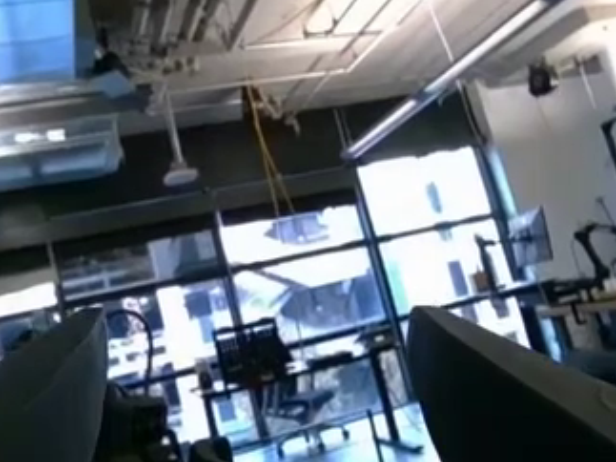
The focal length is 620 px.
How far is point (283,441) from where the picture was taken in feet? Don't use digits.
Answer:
fifteen feet
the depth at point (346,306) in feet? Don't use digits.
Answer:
sixteen feet
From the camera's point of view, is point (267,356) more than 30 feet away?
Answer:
no
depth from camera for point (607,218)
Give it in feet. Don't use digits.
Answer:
fifteen feet
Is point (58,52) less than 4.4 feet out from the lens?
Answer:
no
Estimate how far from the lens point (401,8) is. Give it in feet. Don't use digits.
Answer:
fourteen feet
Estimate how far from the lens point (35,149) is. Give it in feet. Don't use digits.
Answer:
fourteen feet
